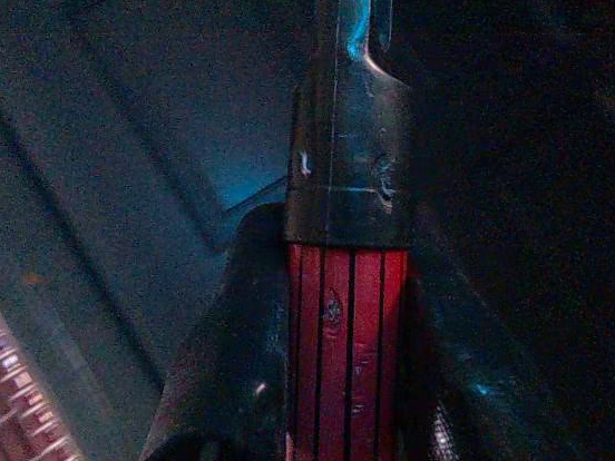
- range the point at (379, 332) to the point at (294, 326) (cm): 1.3
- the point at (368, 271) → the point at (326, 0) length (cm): 4.2
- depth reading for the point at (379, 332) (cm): 7.1
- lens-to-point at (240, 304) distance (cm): 6.5
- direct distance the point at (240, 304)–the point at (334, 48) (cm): 4.1
